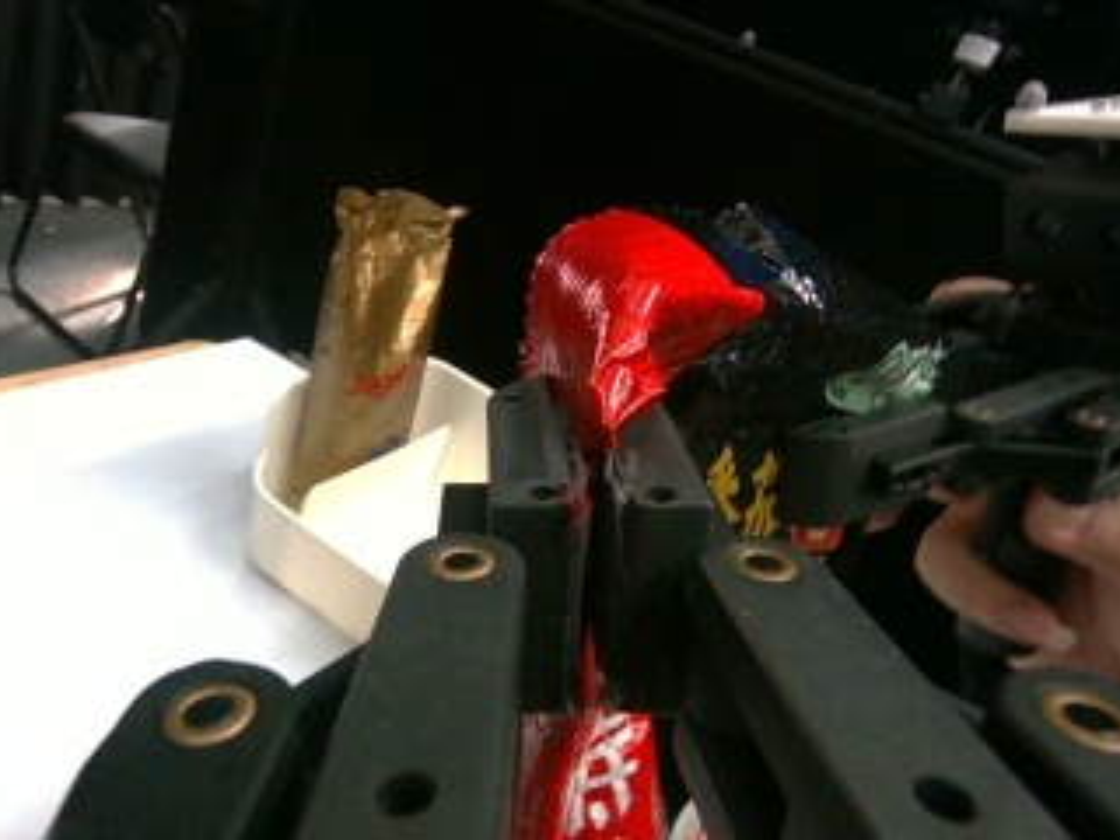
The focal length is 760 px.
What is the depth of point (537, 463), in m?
0.088
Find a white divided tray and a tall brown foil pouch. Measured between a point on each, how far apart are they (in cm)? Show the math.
White divided tray: pixel (330, 551), depth ≈ 33.8 cm
Tall brown foil pouch: pixel (386, 271), depth ≈ 36.9 cm
Gap in the image plane ≈ 13.2 cm
Depth gap = 36.9 − 33.8 = 3.1 cm
Distance = √(gap in the image plane² + depth gap²) = √(13.2² + 3.1²) = 13.6 cm
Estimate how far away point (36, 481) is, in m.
0.378
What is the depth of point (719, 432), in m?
0.155
